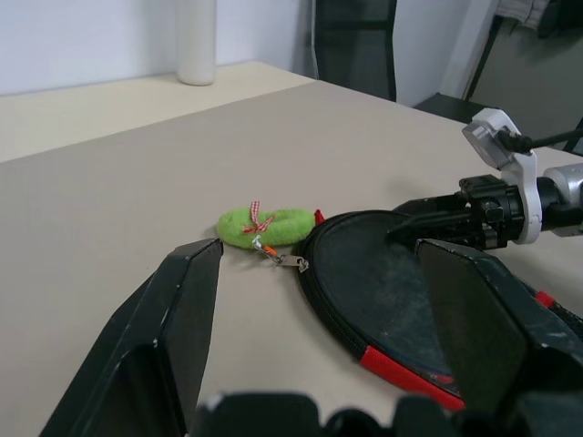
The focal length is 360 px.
foreground pick, the point at x=315, y=24 vs the point at x=457, y=234 = the point at x=457, y=234
the point at x=424, y=411 observed depth = 53 mm
depth offset the point at x=271, y=72 relative to the point at x=385, y=407 = 654 mm
